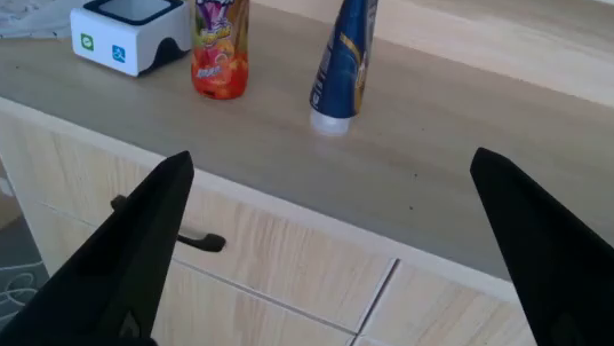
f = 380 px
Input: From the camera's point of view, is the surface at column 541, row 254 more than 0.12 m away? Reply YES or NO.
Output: NO
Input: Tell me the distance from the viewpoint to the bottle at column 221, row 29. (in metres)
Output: 0.385 m
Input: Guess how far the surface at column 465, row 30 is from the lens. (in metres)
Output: 0.619 m
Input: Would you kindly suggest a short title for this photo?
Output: Items on a Wooden Countertop
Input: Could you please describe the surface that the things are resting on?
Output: They are resting on a wood-look countertop above light wooden drawers.
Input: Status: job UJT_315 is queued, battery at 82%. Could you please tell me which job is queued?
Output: The queued job is UJT_315.
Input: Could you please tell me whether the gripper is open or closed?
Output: The gripper is open, with its two black fingers spread apart.
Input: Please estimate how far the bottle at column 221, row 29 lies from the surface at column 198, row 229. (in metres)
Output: 0.207 m
